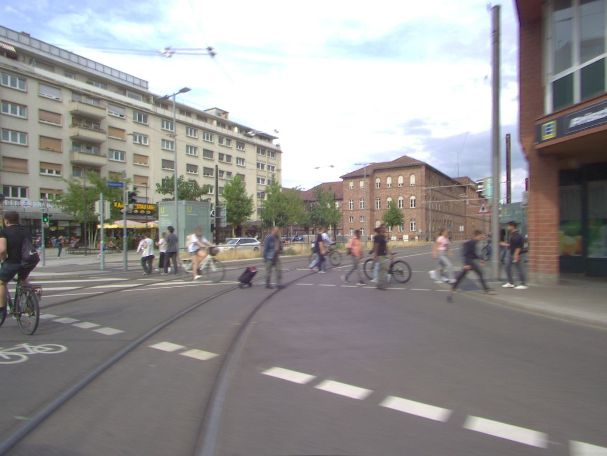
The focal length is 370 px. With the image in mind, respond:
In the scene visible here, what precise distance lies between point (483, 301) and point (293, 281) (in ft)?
19.7

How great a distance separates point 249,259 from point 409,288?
523 inches

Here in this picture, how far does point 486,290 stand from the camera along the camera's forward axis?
9192 mm

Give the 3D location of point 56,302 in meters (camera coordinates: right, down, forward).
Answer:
(-5.80, 1.67, 8.89)

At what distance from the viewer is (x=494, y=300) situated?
8724 millimetres

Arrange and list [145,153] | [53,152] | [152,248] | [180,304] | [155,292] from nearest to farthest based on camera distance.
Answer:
1. [180,304]
2. [155,292]
3. [152,248]
4. [53,152]
5. [145,153]

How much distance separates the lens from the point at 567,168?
12205mm

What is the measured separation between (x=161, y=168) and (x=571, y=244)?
51.7 meters

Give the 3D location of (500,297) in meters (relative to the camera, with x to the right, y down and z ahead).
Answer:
(4.84, 1.64, 8.97)

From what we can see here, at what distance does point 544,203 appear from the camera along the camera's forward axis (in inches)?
407

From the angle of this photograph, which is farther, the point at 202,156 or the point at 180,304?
the point at 202,156

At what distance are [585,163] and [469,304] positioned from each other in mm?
6692

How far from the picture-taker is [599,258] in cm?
1152

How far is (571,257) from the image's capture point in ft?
41.6

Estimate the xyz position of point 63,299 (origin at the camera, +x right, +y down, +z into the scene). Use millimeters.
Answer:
(-5879, 1679, 9285)

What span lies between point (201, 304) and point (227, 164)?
2307 inches

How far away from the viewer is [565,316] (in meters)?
6.95

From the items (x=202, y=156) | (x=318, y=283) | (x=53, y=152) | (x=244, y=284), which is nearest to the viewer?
(x=244, y=284)

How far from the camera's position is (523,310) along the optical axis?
25.7ft

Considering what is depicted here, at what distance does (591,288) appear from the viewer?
978 centimetres

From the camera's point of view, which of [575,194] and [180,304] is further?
[575,194]

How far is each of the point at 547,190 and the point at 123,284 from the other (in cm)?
1300
